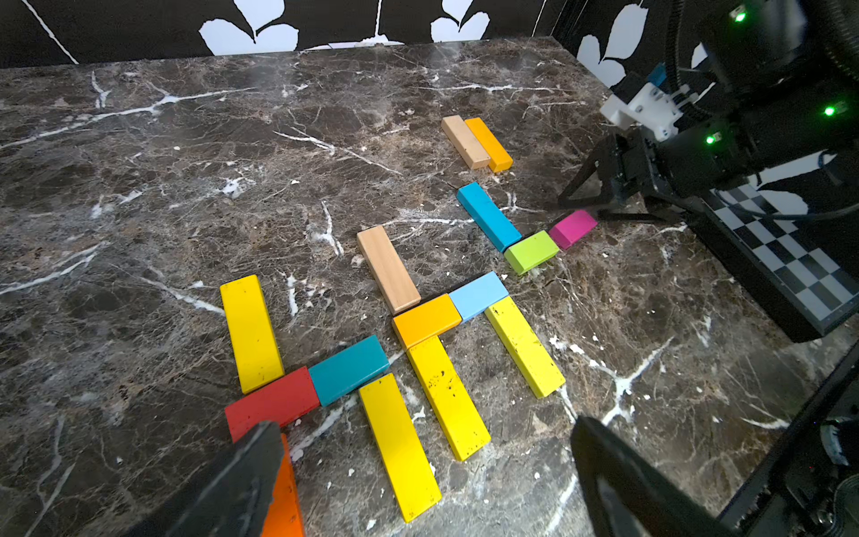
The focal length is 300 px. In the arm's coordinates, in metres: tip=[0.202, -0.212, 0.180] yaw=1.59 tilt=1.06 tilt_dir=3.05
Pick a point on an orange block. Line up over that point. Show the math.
Orange block: at (282, 502)
Going straight down, the gripper lands at: (381, 455)
Offset right in the image ≈ -0.062 m
Offset up in the image ≈ -0.025 m
Image right, in the arm's axes = (cos(yaw), sin(yaw)) = (cos(1.59), sin(1.59)) = (-0.019, 1.000)
Image up, in the arm's axes = (-sin(yaw), cos(yaw)) = (-1.000, -0.019)
Move = offset right * image right + offset up * image up = -0.062 * (-0.019, 1.000) + (-0.025) * (-1.000, -0.019) = (0.026, -0.062) m
New position = tip + move = (0.202, -0.212) + (0.026, -0.062) = (0.228, -0.274) m
Length of the move = sqrt(0.026^2 + (-0.062)^2) = 0.067 m
Lined up already (within 0.02 m)? 0.067 >= 0.02, so no
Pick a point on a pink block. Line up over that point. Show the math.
Pink block: at (573, 227)
Going straight down, the gripper lands at: (381, 455)
Offset right in the image ≈ 0.217 m
Offset up in the image ≈ 0.224 m
Image right, in the arm's axes = (cos(yaw), sin(yaw)) = (cos(1.59), sin(1.59)) = (-0.019, 1.000)
Image up, in the arm's axes = (-sin(yaw), cos(yaw)) = (-1.000, -0.019)
Move = offset right * image right + offset up * image up = 0.217 * (-0.019, 1.000) + 0.224 * (-1.000, -0.019) = (-0.228, 0.213) m
New position = tip + move = (0.202, -0.212) + (-0.228, 0.213) = (-0.026, 0.001) m
Length of the move = sqrt((-0.228)^2 + 0.213^2) = 0.312 m
Lined up already (within 0.02 m)? 0.312 >= 0.02, so no
